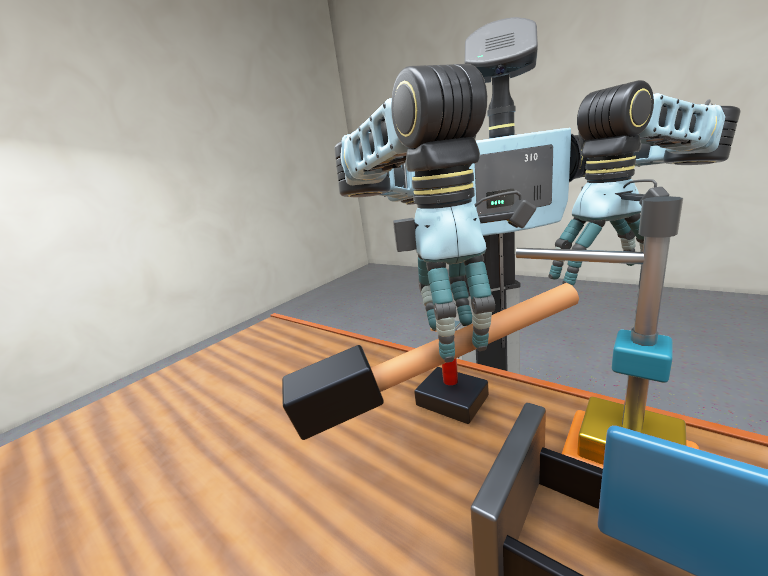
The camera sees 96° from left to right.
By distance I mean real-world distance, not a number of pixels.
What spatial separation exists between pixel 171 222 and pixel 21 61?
1.255 m

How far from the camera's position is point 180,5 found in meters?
2.840

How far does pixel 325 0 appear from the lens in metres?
3.968

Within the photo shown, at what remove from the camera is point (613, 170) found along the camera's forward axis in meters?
0.470

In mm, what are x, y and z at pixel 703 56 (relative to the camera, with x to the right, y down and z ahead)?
(2244, -1626, 2434)

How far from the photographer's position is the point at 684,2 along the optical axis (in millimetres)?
2401

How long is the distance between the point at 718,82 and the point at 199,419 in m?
3.660

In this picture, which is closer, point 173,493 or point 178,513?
point 178,513

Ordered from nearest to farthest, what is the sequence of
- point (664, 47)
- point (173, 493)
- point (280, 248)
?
point (173, 493)
point (664, 47)
point (280, 248)

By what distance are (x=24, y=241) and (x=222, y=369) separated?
2378 millimetres

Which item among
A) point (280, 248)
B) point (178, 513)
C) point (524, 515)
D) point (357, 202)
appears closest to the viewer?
point (524, 515)

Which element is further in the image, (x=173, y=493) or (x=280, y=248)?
(x=280, y=248)

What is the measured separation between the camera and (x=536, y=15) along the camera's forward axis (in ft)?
9.570

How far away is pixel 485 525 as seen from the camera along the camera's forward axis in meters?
0.369

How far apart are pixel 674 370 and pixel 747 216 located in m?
1.555

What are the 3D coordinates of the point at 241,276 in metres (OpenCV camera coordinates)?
(-1.444, -0.117, 3.512)

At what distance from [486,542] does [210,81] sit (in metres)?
3.813

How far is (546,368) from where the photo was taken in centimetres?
216.7

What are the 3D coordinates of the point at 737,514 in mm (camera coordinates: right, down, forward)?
(312, 200, 306)

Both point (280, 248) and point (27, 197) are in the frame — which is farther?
point (280, 248)

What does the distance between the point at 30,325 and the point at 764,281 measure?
17.410ft

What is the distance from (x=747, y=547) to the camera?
0.311 metres

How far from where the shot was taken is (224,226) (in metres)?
3.321
